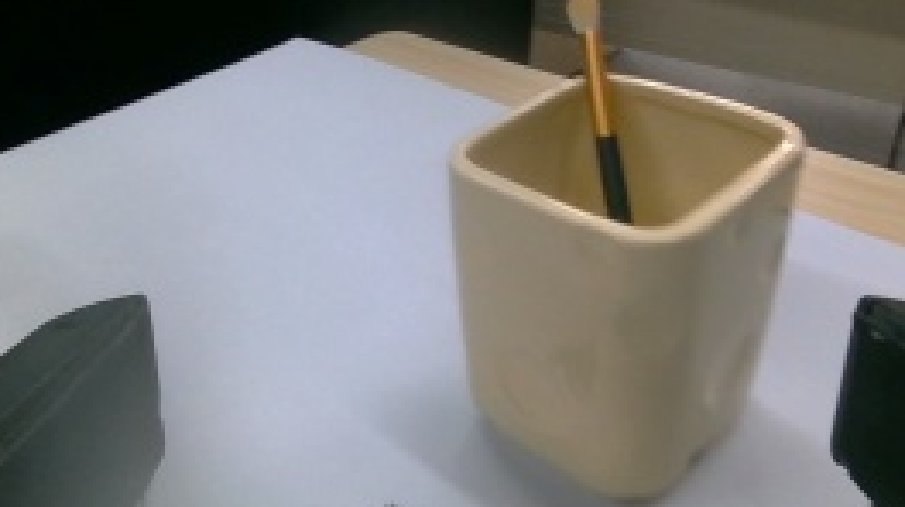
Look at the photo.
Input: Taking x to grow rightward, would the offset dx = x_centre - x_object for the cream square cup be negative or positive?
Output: Negative
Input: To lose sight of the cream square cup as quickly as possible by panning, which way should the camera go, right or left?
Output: Left
